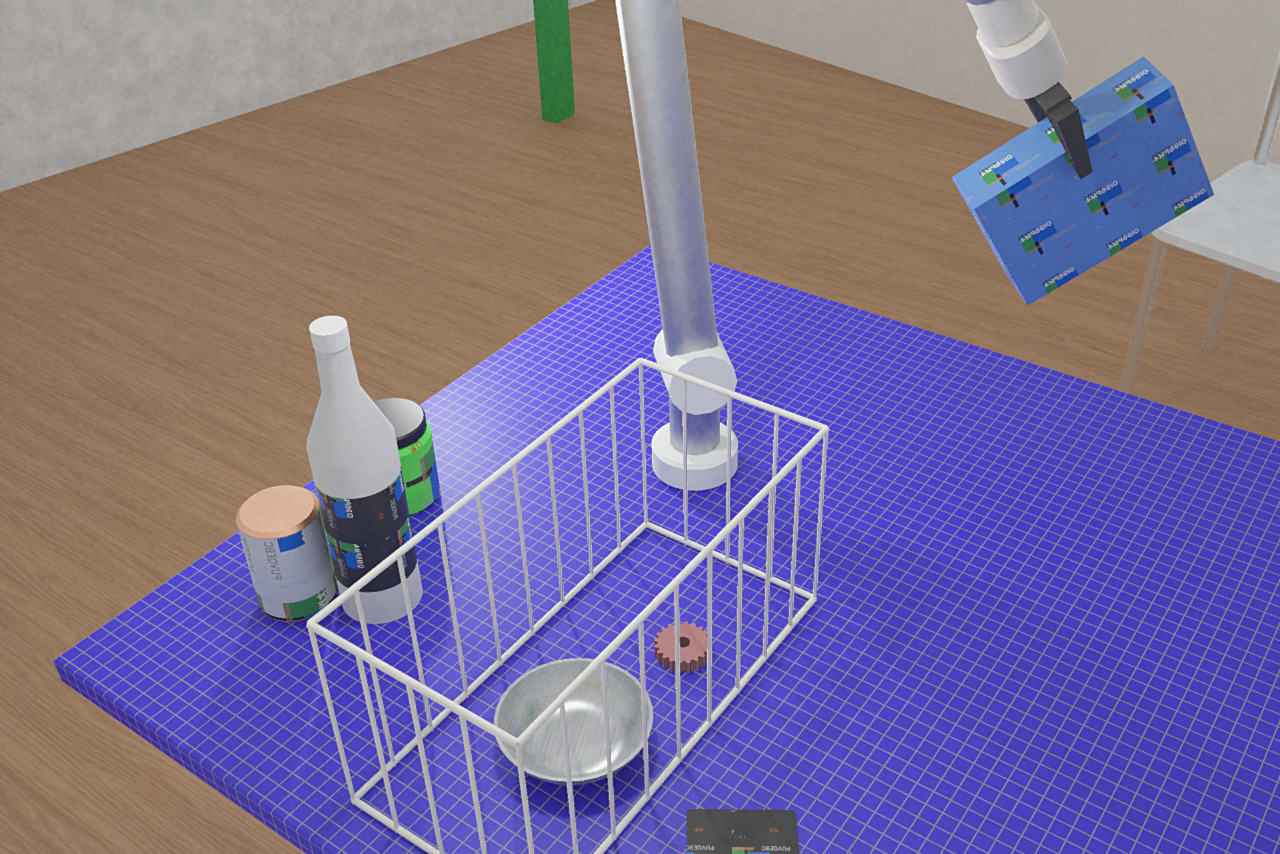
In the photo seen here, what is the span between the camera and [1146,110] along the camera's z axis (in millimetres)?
1189

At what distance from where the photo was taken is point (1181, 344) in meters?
2.944

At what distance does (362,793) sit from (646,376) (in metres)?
0.639

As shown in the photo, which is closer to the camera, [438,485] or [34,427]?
[438,485]

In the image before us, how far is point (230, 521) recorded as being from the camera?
99.66 inches

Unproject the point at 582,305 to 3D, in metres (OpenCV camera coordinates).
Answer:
(-0.074, -0.156, 1.649)

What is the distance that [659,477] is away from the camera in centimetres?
135.0

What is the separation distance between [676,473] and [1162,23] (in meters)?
2.812

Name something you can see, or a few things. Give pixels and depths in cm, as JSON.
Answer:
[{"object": "gear", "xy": [688, 647], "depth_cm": 114.1}, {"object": "can", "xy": [287, 552], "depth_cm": 114.7}]

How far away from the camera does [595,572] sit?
1234 millimetres

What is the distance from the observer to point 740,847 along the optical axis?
0.987 m

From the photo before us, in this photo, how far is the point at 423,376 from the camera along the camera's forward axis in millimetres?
2927

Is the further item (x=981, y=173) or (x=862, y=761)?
(x=981, y=173)

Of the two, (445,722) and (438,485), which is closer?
(445,722)

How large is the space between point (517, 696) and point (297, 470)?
1687mm

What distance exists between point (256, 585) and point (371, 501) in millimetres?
161

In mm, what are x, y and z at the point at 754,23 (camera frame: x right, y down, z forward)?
(409, -1440, 4597)

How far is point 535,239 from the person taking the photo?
135.67 inches
